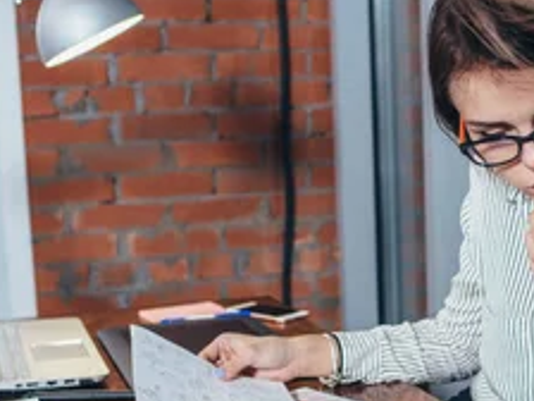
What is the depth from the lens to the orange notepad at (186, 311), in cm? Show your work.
Edge pixels: (137, 317), (225, 307)
Physical span across the line of sight ≈ 14.2 cm
Apparent span = √((225 - 137)² + (317 - 307)²) = 89 px
Focal length ≈ 1190 px
Distance from the camera = focal length × physical span / apparent span = 1190 × 14.2 / 89 = 189.9 cm
